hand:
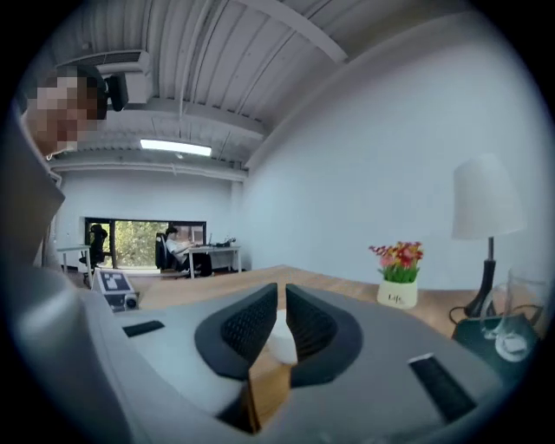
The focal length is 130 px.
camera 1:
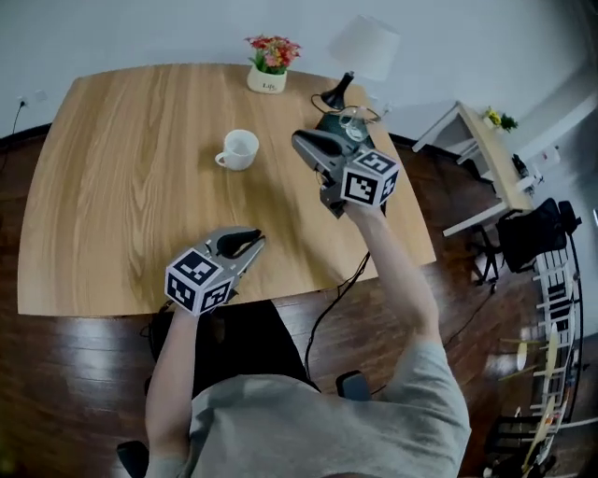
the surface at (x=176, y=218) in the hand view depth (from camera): 9.9 feet
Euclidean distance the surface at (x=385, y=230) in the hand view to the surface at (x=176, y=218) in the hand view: 13.7 feet
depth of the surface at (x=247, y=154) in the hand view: 10.7 feet
